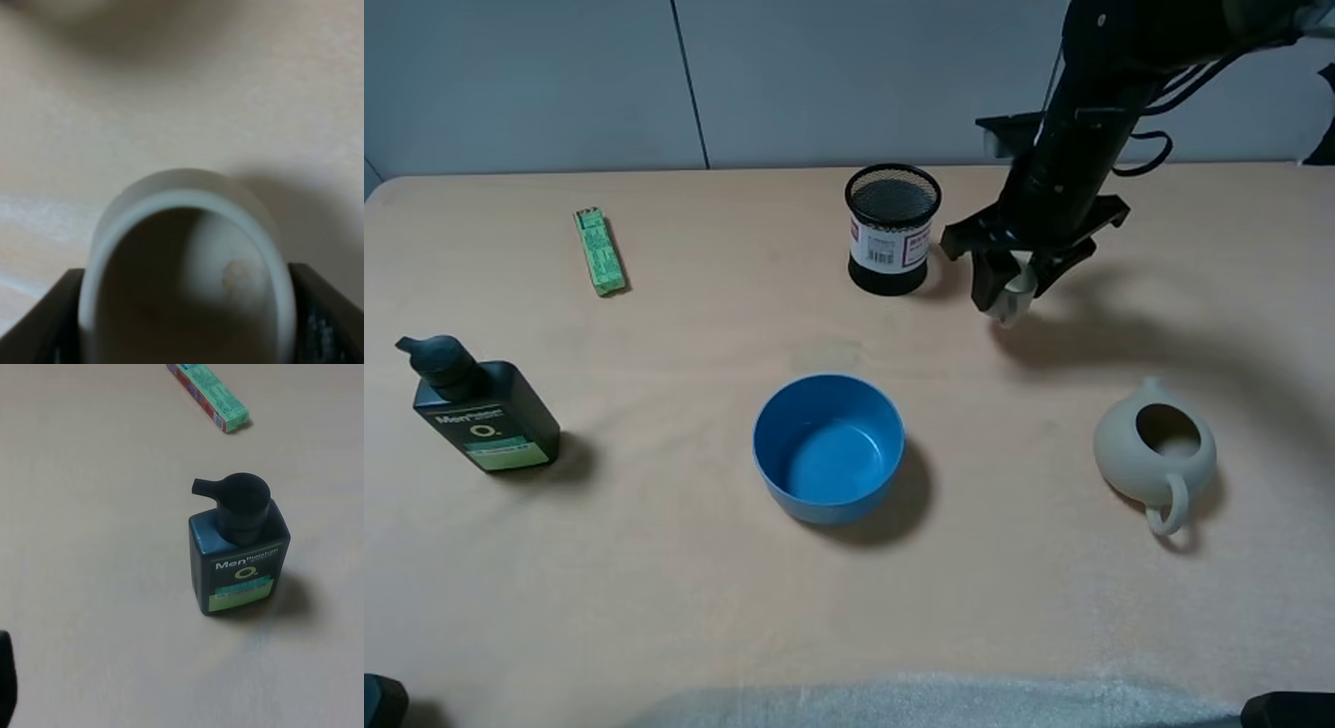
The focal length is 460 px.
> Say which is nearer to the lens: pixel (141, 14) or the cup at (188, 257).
The cup at (188, 257)
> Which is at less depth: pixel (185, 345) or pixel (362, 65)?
Pixel (185, 345)
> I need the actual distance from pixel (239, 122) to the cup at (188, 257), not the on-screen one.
2.1 inches
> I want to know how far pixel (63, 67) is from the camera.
6.2 inches
